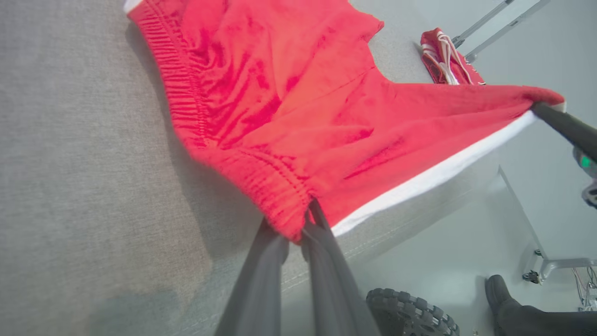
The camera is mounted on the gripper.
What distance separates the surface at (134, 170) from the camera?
13.4 cm
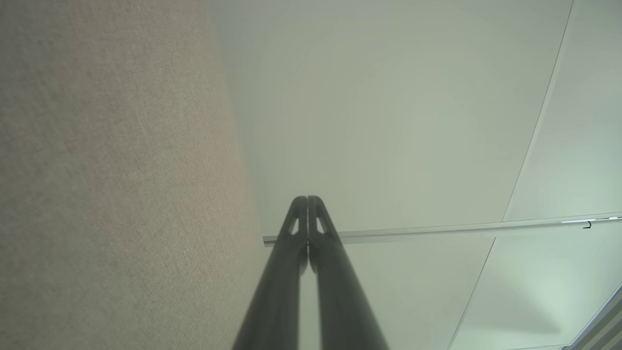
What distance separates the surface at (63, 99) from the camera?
12.9 cm
